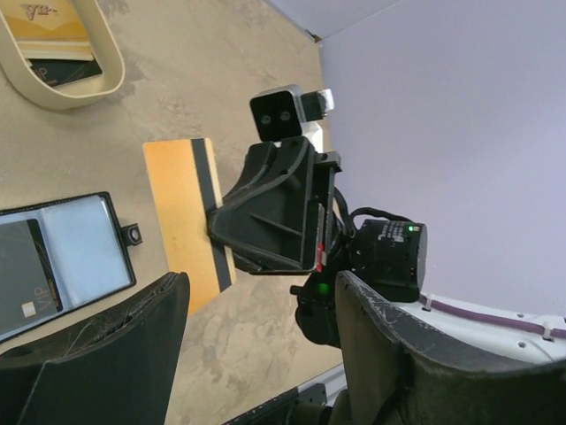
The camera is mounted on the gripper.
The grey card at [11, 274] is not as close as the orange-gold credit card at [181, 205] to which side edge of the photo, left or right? right
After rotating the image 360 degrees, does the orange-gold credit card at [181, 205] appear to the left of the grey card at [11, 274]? no
